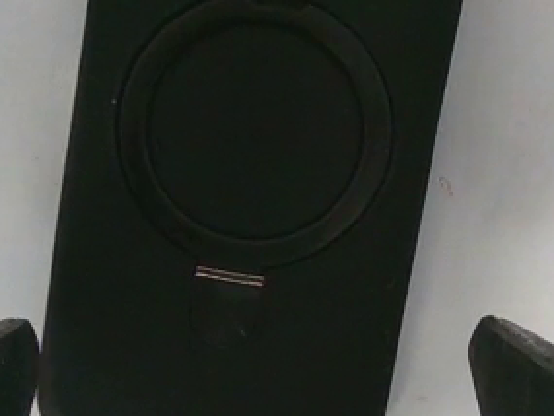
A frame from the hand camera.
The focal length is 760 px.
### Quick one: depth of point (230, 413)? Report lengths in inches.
Roughly 6.6in

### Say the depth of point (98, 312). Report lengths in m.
Roughly 0.165m

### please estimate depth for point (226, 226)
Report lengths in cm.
Roughly 16.6cm

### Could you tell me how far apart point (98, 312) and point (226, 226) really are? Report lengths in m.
Roughly 0.033m

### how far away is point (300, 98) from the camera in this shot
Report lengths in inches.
Roughly 6.5in

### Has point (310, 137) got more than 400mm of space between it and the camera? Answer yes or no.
No

